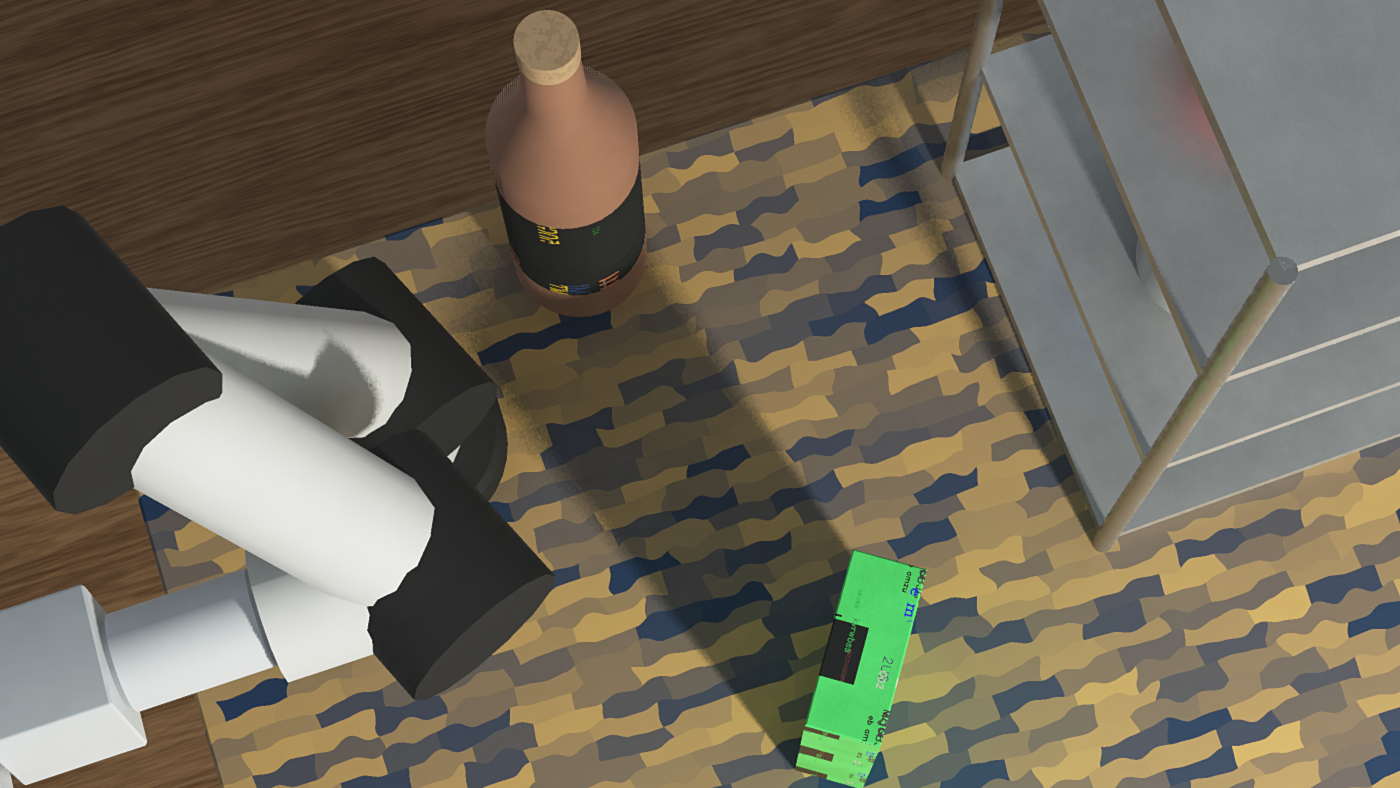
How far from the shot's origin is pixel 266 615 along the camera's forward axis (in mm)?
1103

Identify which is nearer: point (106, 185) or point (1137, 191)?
point (1137, 191)

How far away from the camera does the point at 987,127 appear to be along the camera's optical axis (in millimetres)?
1485

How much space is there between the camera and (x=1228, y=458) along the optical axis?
1.422 m

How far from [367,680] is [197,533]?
0.127m

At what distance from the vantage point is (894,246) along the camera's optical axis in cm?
146.6

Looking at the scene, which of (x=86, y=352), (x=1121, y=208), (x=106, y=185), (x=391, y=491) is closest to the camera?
(x=86, y=352)

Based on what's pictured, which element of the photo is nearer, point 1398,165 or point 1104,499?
point 1398,165

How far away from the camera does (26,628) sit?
1.107 m

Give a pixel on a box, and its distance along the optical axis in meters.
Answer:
(860, 669), 1.234 meters

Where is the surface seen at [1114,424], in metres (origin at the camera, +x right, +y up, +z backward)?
(0.229, -0.017, -1.427)

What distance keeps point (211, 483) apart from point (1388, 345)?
594 millimetres

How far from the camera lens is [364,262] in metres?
1.284

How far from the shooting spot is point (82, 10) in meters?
2.282

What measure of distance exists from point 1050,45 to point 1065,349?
0.639 ft

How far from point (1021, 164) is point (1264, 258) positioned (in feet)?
0.673

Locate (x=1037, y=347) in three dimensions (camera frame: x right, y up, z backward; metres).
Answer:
(0.188, 0.026, -1.440)

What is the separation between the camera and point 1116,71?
1.152 metres
